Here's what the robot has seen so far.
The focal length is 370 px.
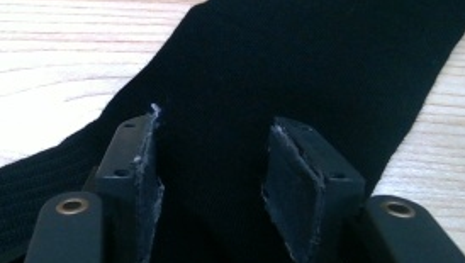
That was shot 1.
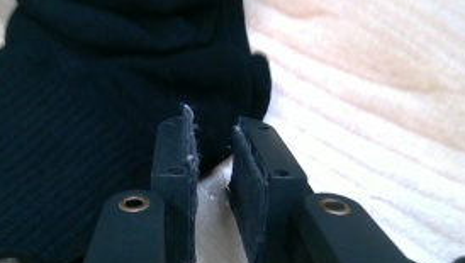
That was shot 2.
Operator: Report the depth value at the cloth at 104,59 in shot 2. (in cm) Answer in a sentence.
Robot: The image puts the cloth at 104,59 in shot 2 at a depth of 11.8 cm.
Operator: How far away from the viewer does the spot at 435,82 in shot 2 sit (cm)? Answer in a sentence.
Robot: Seen from the camera, the spot at 435,82 in shot 2 lies at a depth of 14.4 cm.
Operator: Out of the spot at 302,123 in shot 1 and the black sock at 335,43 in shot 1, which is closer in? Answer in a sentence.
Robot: Of the black sock at 335,43 in shot 1 and the spot at 302,123 in shot 1, the one nearer the lens is the spot at 302,123 in shot 1.
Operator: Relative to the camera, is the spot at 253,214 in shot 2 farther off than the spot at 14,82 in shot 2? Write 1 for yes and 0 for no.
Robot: 0
